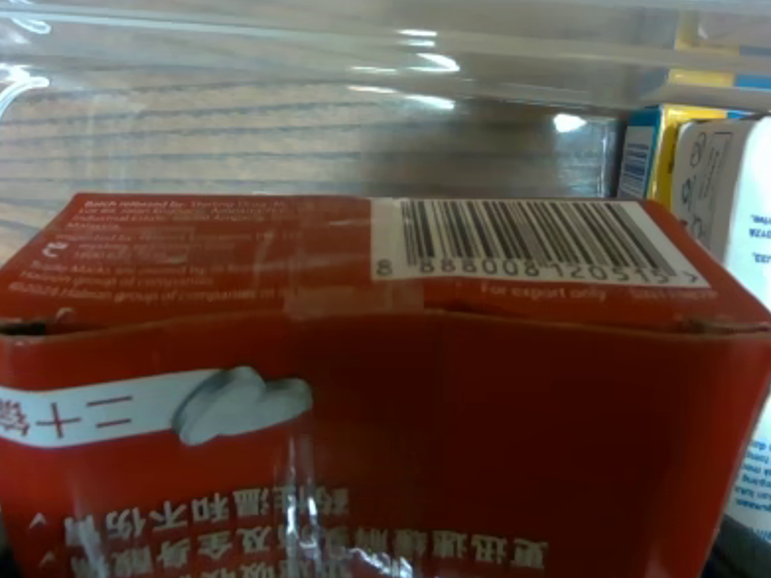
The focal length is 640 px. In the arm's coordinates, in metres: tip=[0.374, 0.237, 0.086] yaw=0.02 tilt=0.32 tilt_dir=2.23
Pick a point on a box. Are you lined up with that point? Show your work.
Box: pixel (332, 401)
Going straight down, the gripper lands at: (419, 315)
Offset right in the picture ~ 0.005 m, after correcting for the viewing angle (in raw pixels, the point is left of the landing spot)
Offset up in the picture ~ 0.028 m, after correcting for the viewing angle (in raw pixels, the point is below the landing spot)
Picture right, in the arm's axes = (cos(yaw), sin(yaw)) = (cos(0.02), sin(0.02)) = (1.000, 0.020)
Picture up, in the arm's axes = (-sin(yaw), cos(yaw)) = (-0.020, 1.000)
Move = offset right * picture right + offset up * picture up = 0.005 * (1.000, 0.020) + 0.028 * (-0.020, 1.000) = (0.004, 0.028) m
Goal = tip + move = (0.374, 0.237) + (0.004, 0.028) = (0.378, 0.265) m
Distance to move = sqrt(0.004**2 + 0.028**2) = 0.028 m
Lined up (within 0.02 m)? 0.028 >= 0.02, so no
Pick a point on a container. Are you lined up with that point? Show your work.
Container: pixel (8, 68)
Going straight down, the gripper lands at: (419, 315)
Offset right in the picture ~ -0.134 m
Offset up in the picture ~ 0.072 m
Picture right, in the arm's axes = (cos(yaw), sin(yaw)) = (cos(0.02), sin(0.02)) = (1.000, 0.020)
Picture up, in the arm's axes = (-sin(yaw), cos(yaw)) = (-0.020, 1.000)
Move = offset right * picture right + offset up * picture up = -0.134 * (1.000, 0.020) + 0.072 * (-0.020, 1.000) = (-0.135, 0.069) m
Goal = tip + move = (0.374, 0.237) + (-0.135, 0.069) = (0.239, 0.306) m
Distance to move = sqrt((-0.135)**2 + 0.069**2) = 0.152 m
Lined up (within 0.02 m)? 0.152 >= 0.02, so no
